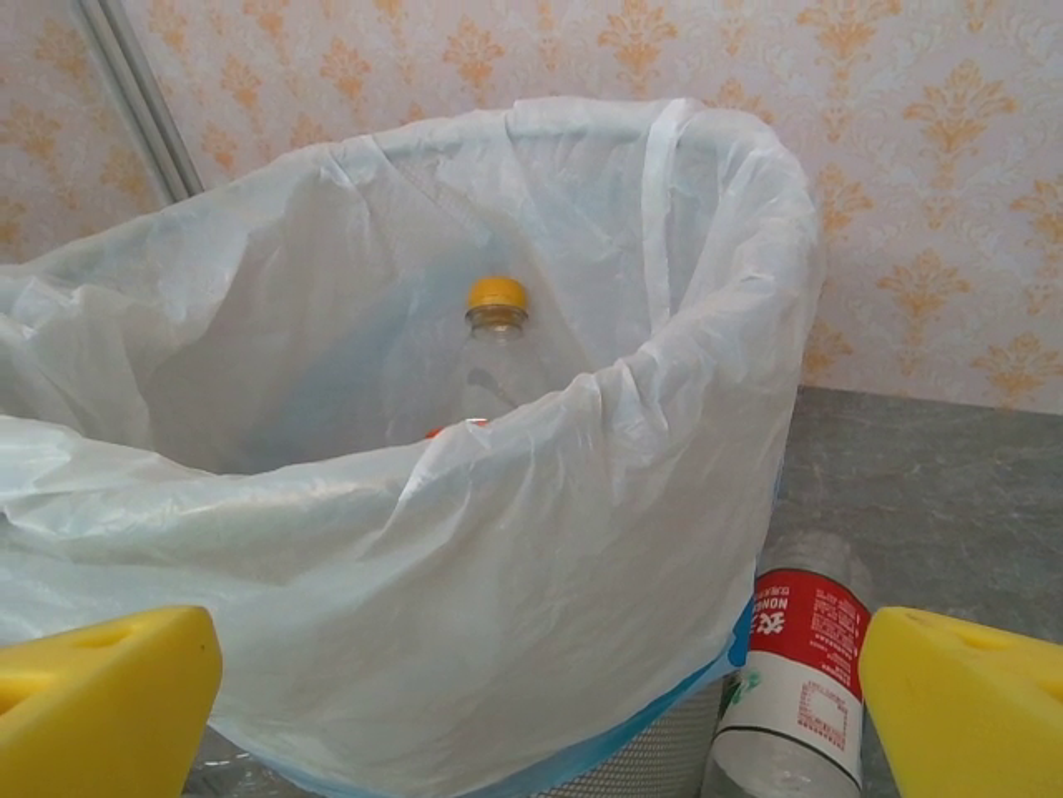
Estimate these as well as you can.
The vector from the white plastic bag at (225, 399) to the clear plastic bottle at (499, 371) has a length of 13.2 cm.
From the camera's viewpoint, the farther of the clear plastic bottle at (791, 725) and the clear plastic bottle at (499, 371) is the clear plastic bottle at (499, 371).
